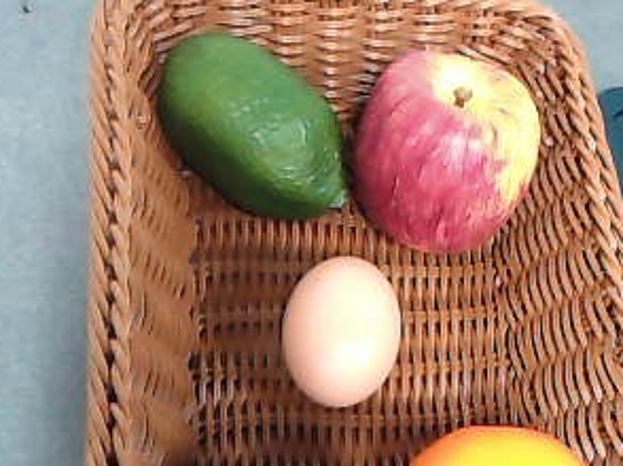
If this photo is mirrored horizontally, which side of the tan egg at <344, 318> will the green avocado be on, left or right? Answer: right
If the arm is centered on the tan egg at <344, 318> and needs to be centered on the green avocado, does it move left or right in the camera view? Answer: left
